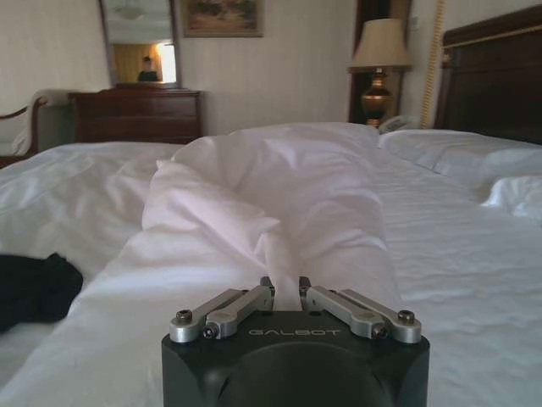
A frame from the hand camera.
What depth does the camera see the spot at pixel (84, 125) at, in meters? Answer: 3.004 meters
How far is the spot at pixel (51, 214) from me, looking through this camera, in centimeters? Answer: 76.6 centimeters
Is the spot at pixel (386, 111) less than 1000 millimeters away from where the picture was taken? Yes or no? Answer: No
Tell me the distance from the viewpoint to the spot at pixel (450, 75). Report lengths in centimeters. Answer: 181.0 centimeters
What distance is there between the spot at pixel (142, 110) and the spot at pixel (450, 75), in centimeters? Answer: 246.1 centimeters
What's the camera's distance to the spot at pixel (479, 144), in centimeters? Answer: 129.3 centimeters
